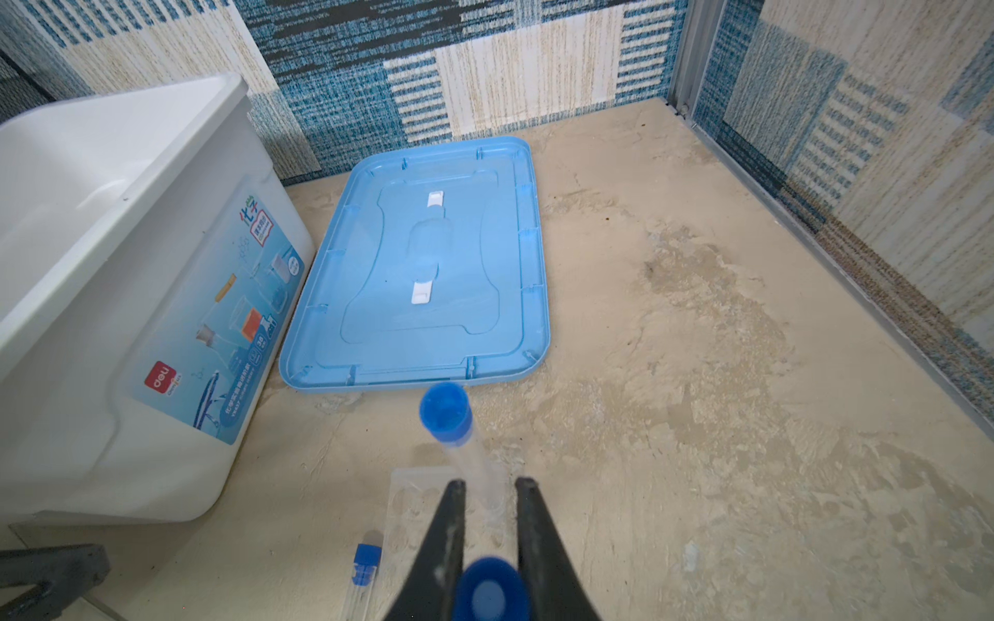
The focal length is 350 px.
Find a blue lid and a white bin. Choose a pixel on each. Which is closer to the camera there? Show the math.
Blue lid: pixel (422, 305), depth: about 34.3 cm
White bin: pixel (157, 247), depth: about 22.0 cm
Comparison: 22.0 < 34.3
Answer: white bin
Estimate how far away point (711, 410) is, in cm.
25.8
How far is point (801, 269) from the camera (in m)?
0.313
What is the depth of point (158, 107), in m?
0.319
